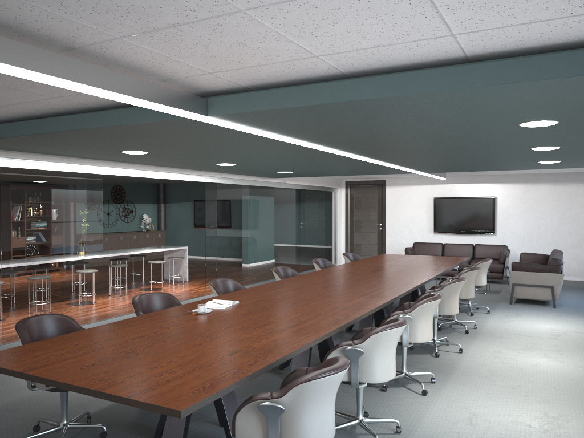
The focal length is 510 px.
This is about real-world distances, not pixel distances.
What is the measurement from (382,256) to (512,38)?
588 cm

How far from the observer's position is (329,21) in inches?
78.3

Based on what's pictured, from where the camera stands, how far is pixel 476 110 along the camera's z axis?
2953 mm

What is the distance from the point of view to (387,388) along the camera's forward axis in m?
4.04

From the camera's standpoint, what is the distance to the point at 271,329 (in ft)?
10.3

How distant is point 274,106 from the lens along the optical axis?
292 cm

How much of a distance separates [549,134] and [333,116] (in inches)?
75.7

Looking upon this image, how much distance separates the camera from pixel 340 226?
1258cm

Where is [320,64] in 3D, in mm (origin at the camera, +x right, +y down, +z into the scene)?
(146, -787, 2569)

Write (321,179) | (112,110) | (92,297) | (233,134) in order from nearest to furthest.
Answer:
(112,110)
(233,134)
(92,297)
(321,179)

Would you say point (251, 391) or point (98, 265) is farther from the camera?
point (98, 265)

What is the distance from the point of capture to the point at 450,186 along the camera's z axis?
37.4 ft

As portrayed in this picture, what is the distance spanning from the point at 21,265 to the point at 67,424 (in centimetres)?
263

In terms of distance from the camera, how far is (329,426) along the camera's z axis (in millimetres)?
2282

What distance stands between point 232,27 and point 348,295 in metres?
2.85

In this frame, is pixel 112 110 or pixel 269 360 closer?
pixel 269 360

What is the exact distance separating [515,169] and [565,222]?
3785 mm

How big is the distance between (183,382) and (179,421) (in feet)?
2.71

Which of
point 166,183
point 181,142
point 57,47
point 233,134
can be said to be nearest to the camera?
point 57,47

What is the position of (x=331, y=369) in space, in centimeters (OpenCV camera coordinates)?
(17, 65, 220)

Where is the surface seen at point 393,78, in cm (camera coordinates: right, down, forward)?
(52, -72, 258)

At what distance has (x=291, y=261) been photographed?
34.4 feet

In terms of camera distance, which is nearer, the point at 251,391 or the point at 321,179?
the point at 251,391
